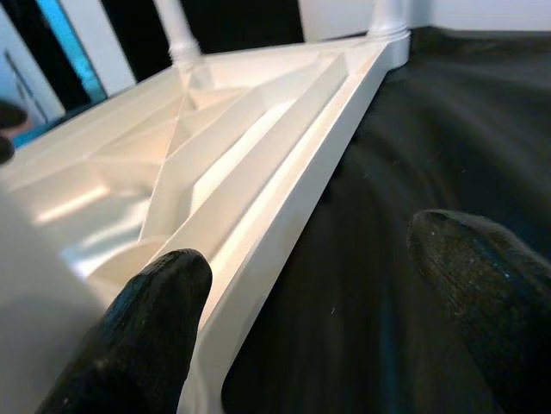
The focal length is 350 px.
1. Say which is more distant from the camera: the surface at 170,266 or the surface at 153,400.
The surface at 170,266
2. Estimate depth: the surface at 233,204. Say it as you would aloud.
Twenty-one centimetres
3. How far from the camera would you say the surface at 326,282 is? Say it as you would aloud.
Nineteen centimetres
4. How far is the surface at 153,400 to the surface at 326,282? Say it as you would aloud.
Thirteen centimetres
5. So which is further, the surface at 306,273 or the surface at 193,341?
The surface at 306,273
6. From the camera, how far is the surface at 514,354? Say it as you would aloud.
Six centimetres
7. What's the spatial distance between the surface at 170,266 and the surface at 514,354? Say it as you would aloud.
Seven centimetres
